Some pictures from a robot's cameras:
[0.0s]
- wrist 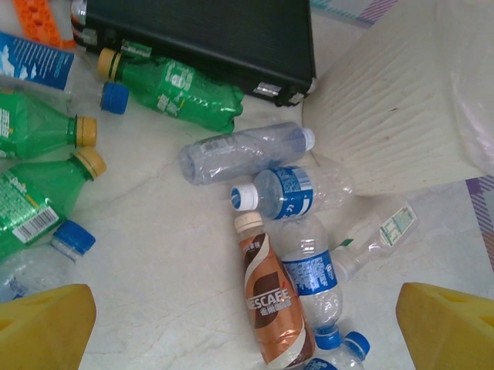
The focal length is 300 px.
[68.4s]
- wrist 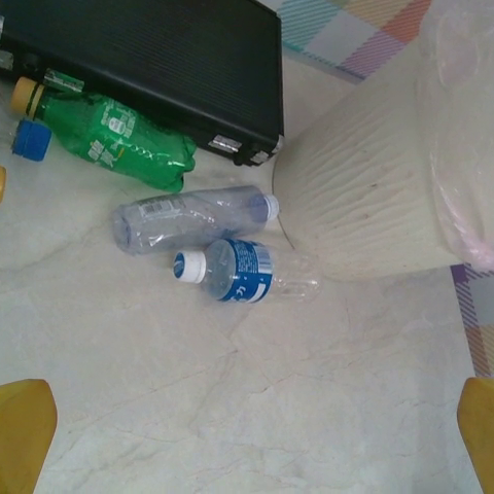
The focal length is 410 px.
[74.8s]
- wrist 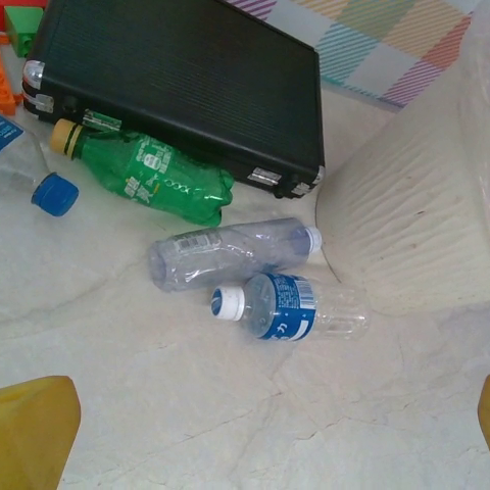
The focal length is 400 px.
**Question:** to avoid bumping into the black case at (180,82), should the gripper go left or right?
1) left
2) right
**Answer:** 2

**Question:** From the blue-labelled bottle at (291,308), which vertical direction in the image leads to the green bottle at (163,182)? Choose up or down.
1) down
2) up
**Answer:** 2

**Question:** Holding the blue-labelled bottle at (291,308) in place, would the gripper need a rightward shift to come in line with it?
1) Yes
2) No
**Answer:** 1

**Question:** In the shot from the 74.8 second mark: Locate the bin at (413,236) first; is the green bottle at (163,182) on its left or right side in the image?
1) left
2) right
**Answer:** 1

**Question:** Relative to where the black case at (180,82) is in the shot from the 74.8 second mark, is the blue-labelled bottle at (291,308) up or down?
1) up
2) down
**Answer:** 2

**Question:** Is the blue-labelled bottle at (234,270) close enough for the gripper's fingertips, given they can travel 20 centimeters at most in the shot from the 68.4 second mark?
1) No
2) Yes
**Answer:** 1

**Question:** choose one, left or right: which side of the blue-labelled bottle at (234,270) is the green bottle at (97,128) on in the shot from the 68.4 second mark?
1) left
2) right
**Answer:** 1

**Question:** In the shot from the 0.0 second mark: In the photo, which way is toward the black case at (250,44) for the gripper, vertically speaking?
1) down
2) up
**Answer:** 2

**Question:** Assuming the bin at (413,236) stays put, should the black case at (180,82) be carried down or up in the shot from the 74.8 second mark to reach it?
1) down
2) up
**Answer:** 1

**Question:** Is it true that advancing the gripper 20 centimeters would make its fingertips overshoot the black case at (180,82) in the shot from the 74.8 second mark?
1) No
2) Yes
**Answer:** 1

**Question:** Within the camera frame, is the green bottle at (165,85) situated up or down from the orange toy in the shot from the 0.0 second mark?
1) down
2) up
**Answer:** 1

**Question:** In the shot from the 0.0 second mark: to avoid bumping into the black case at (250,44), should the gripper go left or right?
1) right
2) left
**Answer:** 2

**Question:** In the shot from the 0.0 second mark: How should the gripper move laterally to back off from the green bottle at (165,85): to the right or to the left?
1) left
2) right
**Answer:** 2

